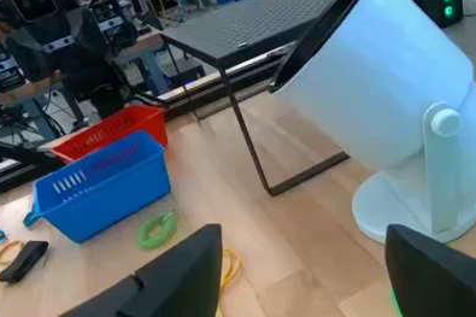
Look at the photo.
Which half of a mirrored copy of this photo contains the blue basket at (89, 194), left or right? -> right
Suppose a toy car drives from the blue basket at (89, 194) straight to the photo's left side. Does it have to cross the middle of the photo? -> no
